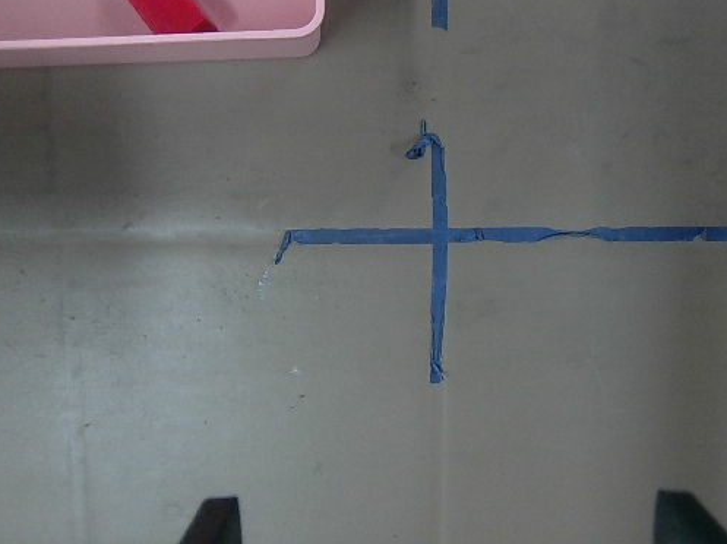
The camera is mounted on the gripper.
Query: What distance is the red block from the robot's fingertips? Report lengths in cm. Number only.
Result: 35.5
